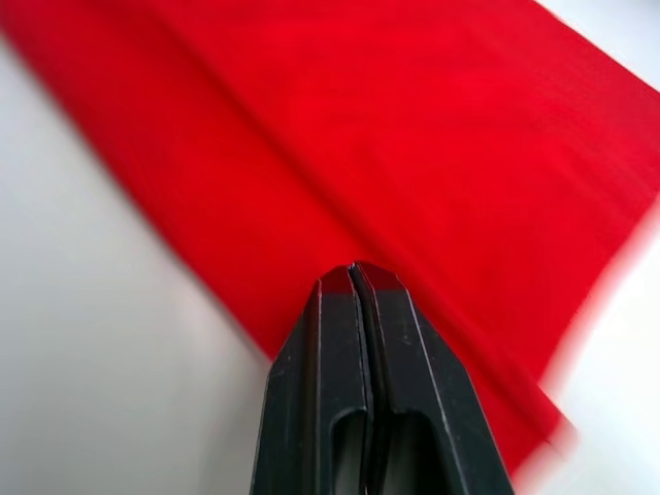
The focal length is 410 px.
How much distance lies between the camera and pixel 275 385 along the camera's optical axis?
2.40 inches

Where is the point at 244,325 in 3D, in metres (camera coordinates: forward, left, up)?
(0.102, 0.022, -0.020)

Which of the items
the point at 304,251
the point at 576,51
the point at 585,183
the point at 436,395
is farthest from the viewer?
the point at 576,51

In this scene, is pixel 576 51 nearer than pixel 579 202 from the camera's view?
No

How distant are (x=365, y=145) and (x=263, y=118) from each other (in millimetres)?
36

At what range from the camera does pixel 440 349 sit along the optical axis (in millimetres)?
65

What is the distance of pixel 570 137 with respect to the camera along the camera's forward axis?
181 mm

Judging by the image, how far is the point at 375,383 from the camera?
60 mm

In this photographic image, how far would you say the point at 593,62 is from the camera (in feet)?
0.745

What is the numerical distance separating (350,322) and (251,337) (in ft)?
0.134

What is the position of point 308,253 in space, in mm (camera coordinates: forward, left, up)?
(111, 6, -2)

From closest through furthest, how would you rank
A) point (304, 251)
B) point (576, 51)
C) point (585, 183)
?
point (304, 251)
point (585, 183)
point (576, 51)

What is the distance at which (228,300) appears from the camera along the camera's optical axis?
0.342ft

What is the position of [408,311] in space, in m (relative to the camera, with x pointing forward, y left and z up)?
(0.071, -0.014, -0.012)

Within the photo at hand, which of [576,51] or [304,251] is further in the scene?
[576,51]

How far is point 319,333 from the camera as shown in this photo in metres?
0.066

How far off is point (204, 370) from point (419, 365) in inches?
2.31

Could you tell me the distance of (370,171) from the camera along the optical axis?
0.129 meters

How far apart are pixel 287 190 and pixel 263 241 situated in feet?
0.067

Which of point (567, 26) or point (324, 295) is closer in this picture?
point (324, 295)

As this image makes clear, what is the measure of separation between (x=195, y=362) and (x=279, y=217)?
45 mm

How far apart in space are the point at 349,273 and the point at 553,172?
0.368 feet

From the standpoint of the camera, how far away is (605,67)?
227mm
